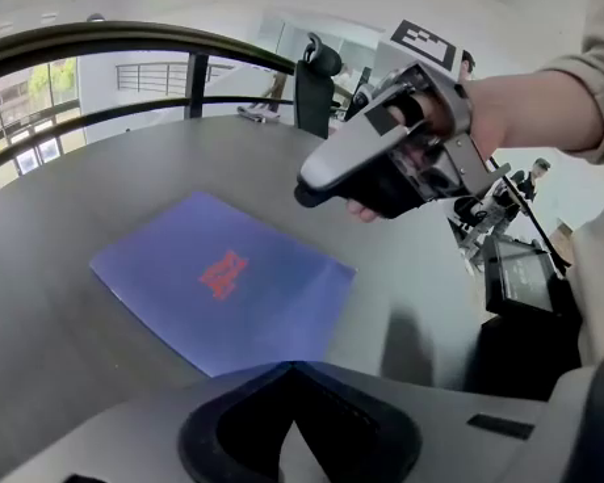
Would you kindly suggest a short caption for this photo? Hand-held device above a tabletop
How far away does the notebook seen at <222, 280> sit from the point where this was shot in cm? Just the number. 16.2
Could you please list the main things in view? A grey table, a flat blue item with a red mark, a hand holding a metallic device with a black-and-white marker, dark railings, and people in the background.
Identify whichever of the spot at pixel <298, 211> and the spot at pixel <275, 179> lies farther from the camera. spot at pixel <275, 179>
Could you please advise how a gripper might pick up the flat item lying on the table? Slide it gently to the table's edge so that it overhangs, then pinch it there and lift.
